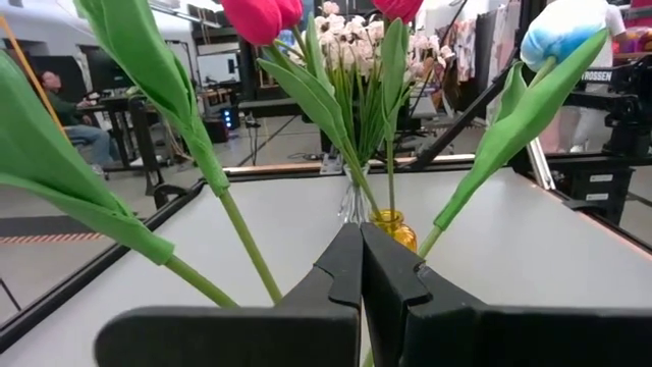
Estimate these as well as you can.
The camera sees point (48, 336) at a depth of 343 mm.
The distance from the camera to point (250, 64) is 1370 mm.
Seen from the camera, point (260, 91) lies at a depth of 1428 mm.
